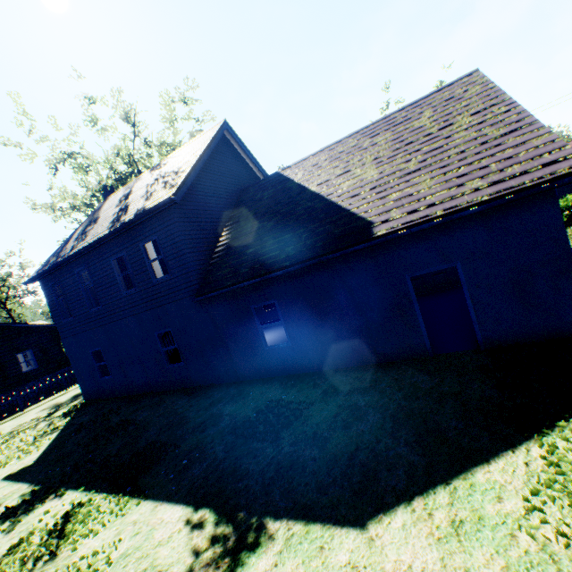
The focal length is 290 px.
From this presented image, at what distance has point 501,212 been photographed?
20.8ft

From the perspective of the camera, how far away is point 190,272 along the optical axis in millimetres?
10438

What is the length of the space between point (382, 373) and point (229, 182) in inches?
438

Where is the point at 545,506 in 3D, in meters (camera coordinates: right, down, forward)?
(2.90, 2.46, 3.19)

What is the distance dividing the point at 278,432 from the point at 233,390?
3.90m

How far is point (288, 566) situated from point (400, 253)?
645cm

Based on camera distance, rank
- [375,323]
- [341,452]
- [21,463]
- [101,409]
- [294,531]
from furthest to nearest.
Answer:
[101,409]
[21,463]
[375,323]
[341,452]
[294,531]

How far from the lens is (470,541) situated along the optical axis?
3.10 m

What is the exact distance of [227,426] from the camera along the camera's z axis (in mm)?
7383

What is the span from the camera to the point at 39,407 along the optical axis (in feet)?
56.9

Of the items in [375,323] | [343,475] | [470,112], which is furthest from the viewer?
[470,112]

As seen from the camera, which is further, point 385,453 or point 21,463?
point 21,463

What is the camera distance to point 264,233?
411 inches

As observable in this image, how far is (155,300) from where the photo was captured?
1152 centimetres

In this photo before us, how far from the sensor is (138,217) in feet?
34.1

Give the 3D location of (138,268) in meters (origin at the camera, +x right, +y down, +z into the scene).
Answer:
(-5.93, -0.70, 11.54)

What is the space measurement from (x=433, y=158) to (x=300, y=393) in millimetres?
7543

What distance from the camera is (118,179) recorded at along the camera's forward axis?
26766 millimetres

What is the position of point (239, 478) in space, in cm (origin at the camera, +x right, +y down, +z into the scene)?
(-85, 356, 528)

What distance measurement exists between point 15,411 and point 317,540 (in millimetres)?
22351

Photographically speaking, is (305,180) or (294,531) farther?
(305,180)

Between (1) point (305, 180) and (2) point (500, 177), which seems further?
(1) point (305, 180)

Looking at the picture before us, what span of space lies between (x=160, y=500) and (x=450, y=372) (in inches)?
258
